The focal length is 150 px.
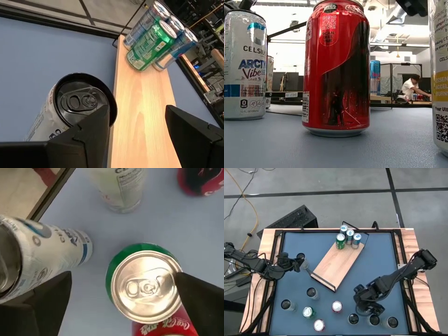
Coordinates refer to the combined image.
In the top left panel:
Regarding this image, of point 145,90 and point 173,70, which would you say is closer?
point 145,90

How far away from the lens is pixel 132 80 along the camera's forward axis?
0.355 metres

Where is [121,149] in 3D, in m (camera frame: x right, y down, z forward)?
(0.014, 0.101, 0.234)

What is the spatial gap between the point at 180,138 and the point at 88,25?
43.4 centimetres

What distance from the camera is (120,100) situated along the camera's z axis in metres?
0.296

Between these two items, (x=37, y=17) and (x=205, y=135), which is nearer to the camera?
(x=205, y=135)

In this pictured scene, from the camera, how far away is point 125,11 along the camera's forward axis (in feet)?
8.968

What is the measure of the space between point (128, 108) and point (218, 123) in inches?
21.42

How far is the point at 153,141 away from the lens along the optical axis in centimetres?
28.1

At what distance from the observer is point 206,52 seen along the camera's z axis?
279.9 cm

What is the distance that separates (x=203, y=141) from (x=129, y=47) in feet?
1.236

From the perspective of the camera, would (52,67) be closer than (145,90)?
Yes

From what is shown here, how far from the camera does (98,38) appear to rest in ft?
1.520

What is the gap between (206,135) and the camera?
59mm

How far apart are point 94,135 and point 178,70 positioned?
0.720m

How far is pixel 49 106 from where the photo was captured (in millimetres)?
109

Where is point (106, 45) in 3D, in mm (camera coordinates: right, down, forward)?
(-16, -119, 468)

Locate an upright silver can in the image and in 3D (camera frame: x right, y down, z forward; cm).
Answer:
(68,112), at (-3.1, 2.0, 11.0)
